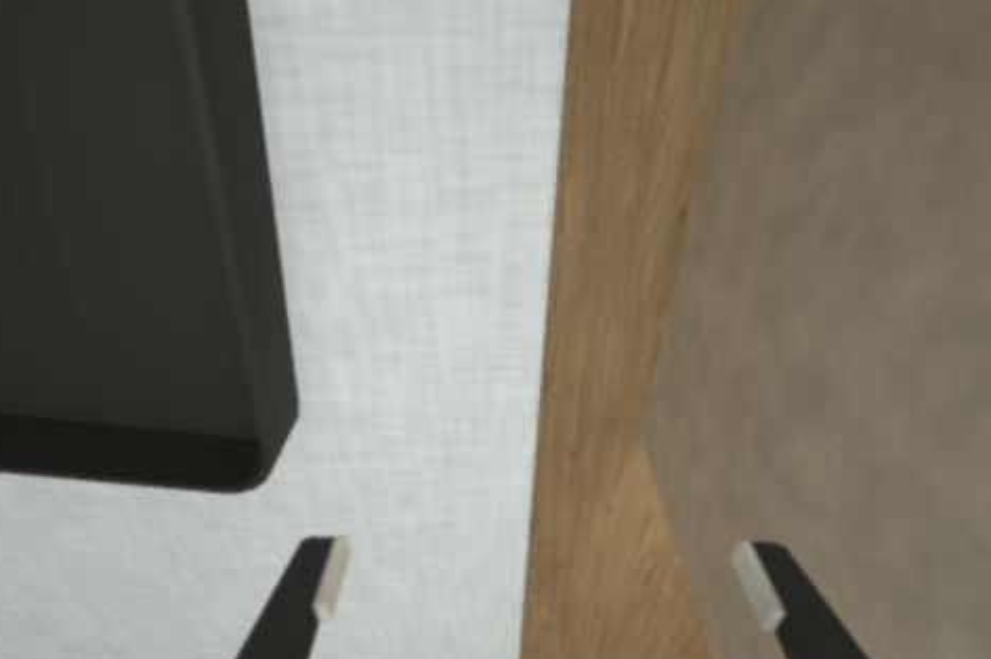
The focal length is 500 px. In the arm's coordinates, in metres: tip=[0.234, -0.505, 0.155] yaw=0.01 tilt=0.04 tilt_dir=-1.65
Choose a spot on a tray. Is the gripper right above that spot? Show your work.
Tray: pixel (47, 185)
Going straight down, the gripper lands at: (523, 317)
Offset right in the image ≈ -0.148 m
Offset up in the image ≈ 0.046 m
Image right, in the arm's axes = (cos(yaw), sin(yaw)) = (cos(0.01), sin(0.01)) = (1.000, 0.010)
Image up, in the arm's axes = (-sin(yaw), cos(yaw)) = (-0.010, 1.000)
Move = offset right × image right + offset up × image up = -0.148 × (1.000, 0.010) + 0.046 × (-0.010, 1.000) = (-0.148, 0.045) m
Target = tip + move = (0.234, -0.505) + (-0.148, 0.045) = (0.086, -0.460) m
Length of the move = √((-0.148)² + 0.045²) = 0.155 m
Lined up (within 0.02 m)? 0.155 ≥ 0.02, so no
